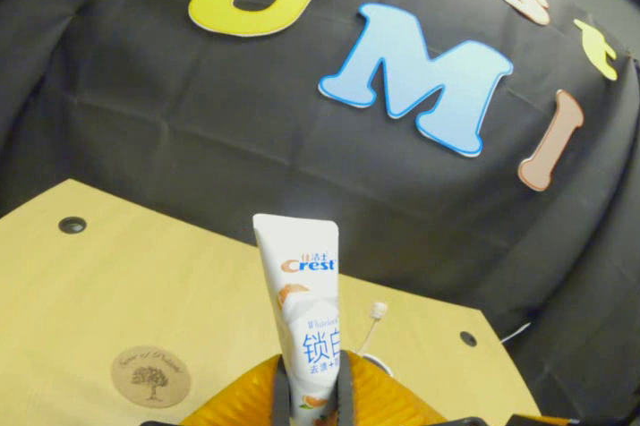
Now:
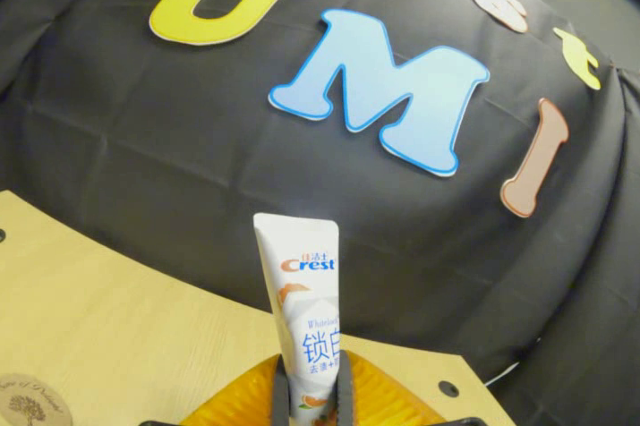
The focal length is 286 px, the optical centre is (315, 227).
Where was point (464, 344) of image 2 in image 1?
[483, 299]
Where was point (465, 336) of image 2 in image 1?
[484, 292]
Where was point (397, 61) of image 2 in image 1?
[431, 55]
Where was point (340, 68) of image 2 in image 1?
[380, 61]
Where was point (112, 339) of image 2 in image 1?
[211, 300]
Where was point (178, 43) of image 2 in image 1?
[224, 34]
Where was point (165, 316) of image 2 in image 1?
[247, 277]
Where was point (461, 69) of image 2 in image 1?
[488, 62]
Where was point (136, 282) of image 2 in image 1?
[216, 251]
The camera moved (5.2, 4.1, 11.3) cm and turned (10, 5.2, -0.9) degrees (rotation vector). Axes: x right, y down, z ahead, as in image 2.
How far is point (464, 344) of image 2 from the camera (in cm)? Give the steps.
Match in image 1: (483, 299)
Lens distortion: too large to triangulate
Depth ≈ 68.6 cm
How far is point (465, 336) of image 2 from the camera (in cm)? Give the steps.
Match in image 1: (484, 292)
Lens distortion: too large to triangulate
Depth ≈ 67.7 cm
